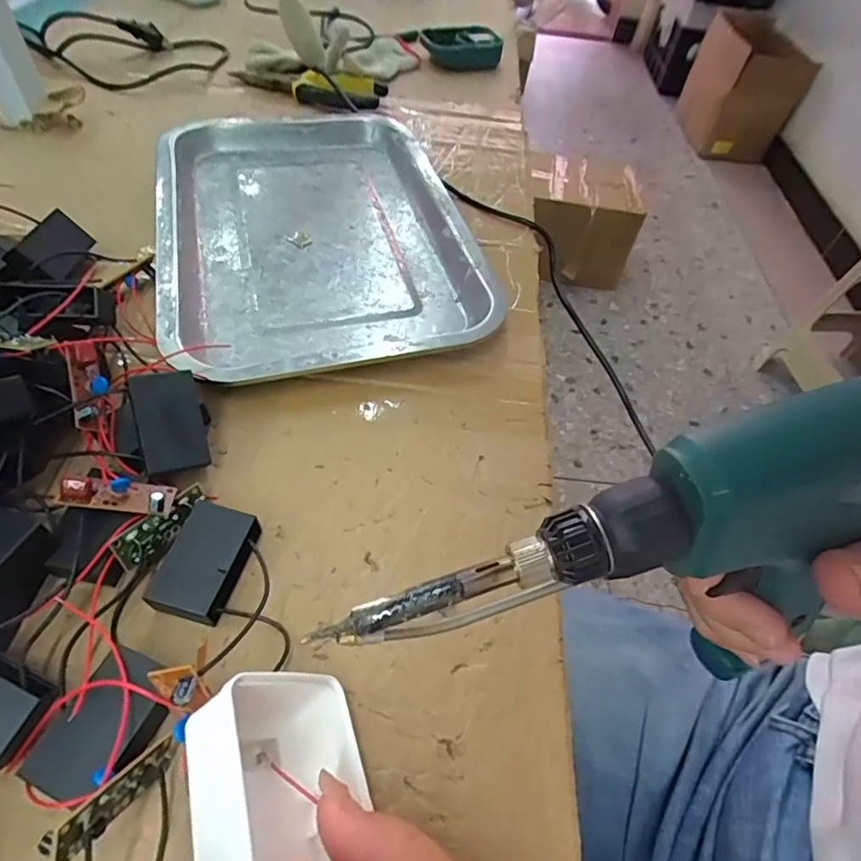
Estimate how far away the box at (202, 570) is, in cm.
23.3
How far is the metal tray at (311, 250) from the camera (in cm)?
38.6
